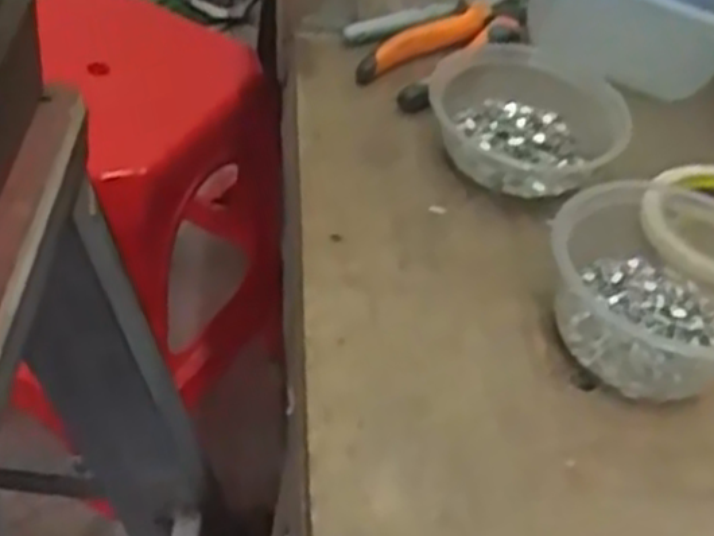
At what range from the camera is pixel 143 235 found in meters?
1.03

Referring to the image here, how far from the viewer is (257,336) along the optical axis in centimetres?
122.9

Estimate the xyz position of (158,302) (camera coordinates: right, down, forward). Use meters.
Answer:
(-0.213, 0.037, 1.118)

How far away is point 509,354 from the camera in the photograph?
52.8 cm

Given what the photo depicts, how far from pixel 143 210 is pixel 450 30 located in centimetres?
43.3

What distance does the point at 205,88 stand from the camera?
3.514 ft

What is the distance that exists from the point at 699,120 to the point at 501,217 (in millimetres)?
167

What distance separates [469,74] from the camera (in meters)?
0.64

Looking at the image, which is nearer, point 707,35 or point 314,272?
point 314,272

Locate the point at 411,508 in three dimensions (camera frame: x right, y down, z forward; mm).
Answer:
(24, 105, 460)

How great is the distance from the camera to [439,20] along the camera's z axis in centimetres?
69.0

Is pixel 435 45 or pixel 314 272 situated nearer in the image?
pixel 314 272

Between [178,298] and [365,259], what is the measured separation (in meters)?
0.99

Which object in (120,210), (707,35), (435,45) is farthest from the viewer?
(120,210)

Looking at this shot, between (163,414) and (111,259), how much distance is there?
19.2 cm

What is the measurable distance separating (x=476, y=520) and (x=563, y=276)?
5.45 inches

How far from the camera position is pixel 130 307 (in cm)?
82.9

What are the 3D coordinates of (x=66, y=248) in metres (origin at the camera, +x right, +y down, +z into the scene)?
(-0.194, -0.013, 0.691)

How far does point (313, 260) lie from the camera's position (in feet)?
1.80

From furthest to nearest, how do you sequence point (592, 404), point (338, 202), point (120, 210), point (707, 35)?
point (120, 210) → point (707, 35) → point (338, 202) → point (592, 404)

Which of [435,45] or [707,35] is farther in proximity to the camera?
[707,35]

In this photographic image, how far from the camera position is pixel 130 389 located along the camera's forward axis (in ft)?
2.90

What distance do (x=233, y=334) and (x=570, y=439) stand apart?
0.76 m
